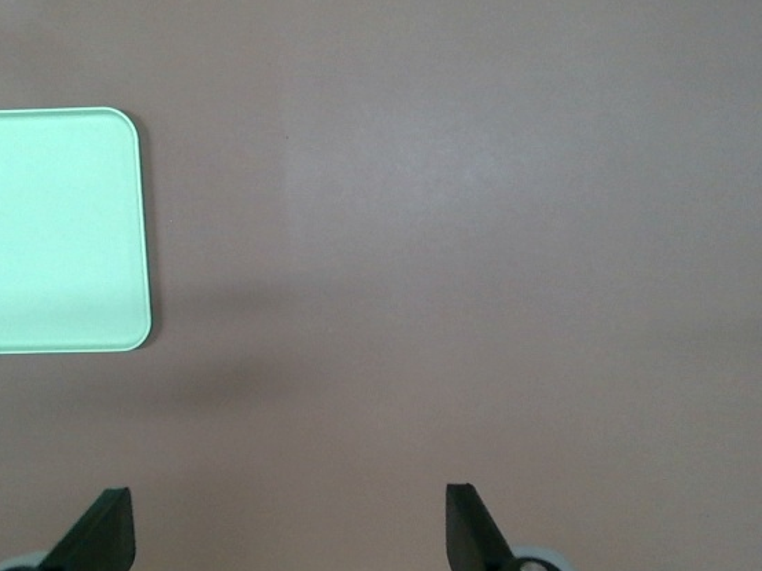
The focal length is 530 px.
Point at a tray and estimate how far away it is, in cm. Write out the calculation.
Position in the image: (14, 218)
Endpoints: (11, 112), (16, 351)
Apparent span = sqrt((16 - 11)^2 + (351 - 112)^2) = 239 px
Actual span: about 26.5 cm
Depth = focal length * actual span / apparent span = 530 * 26.5 / 239 = 58.8 cm
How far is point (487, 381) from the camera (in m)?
0.611
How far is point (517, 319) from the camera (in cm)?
60.0
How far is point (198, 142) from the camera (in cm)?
57.5
